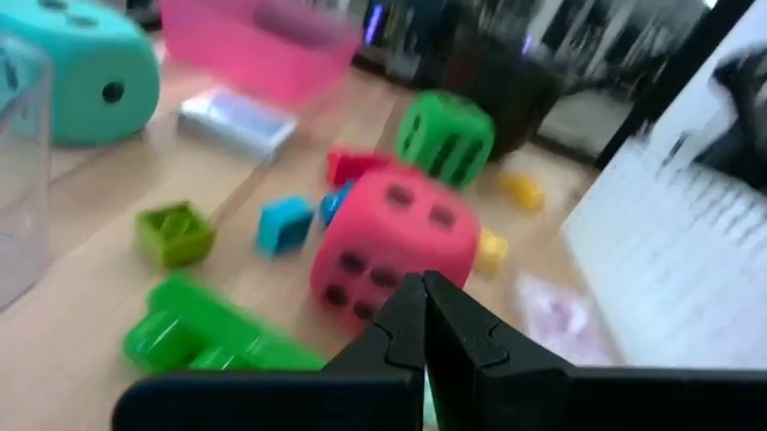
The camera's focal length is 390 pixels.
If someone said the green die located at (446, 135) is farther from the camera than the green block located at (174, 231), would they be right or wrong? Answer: Right.
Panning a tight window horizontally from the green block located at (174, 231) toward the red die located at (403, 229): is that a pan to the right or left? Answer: Right.
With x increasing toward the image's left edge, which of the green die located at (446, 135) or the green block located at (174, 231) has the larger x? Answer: The green block.
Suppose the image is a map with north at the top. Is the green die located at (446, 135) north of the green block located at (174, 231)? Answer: Yes.
